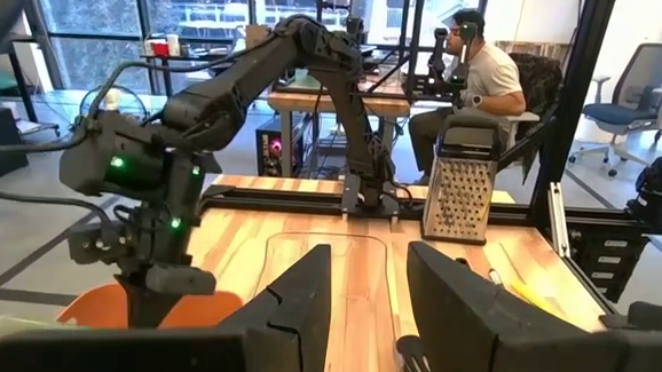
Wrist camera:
<question>Which one is less deep in the scene, the surface at [251, 143] or the surface at [97, 61]? Answer in a sentence.</question>
<answer>When the surface at [251, 143] and the surface at [97, 61] are compared by distance to the camera, the closer is the surface at [251, 143].</answer>
<question>how far the surface at [591, 188] from the surface at [659, 29]
Answer in a sentence.</question>
<answer>The segment joining the surface at [591, 188] and the surface at [659, 29] has a length of 1.67 m.</answer>
<question>So which is further, the surface at [349, 290] or the surface at [659, 29]? Answer in a sentence.</question>
<answer>Of the surface at [349, 290] and the surface at [659, 29], the one farther from the camera is the surface at [659, 29].</answer>
